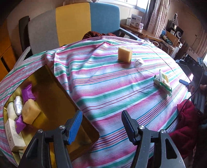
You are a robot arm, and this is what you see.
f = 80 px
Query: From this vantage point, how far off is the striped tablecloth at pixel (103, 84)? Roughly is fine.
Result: 25 centimeters.
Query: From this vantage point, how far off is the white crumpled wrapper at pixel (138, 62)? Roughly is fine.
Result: 29 centimeters.
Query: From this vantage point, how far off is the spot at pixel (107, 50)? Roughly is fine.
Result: 37 centimeters.
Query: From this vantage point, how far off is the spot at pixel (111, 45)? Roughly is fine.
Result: 40 centimeters.
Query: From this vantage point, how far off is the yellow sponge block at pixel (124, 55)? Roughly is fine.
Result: 29 centimeters.
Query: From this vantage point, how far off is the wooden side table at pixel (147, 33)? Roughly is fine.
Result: 82 centimeters.
